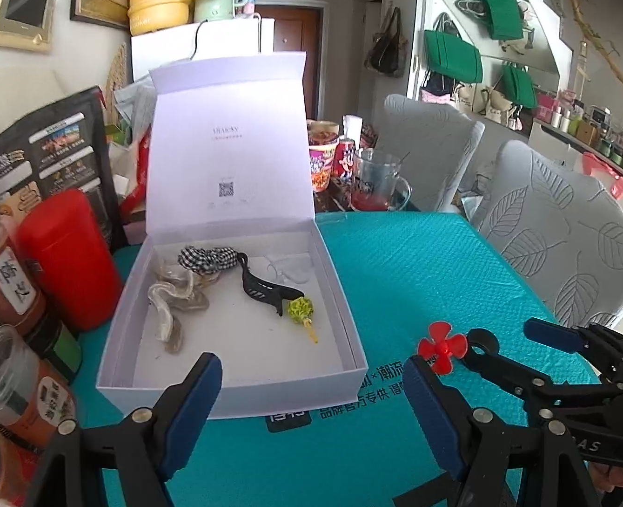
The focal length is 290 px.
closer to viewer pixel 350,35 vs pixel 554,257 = Pixel 554,257
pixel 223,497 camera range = 5.9 inches
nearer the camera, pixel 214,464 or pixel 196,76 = Pixel 214,464
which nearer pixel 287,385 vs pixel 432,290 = Pixel 287,385
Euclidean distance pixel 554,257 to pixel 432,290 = 12.8 inches
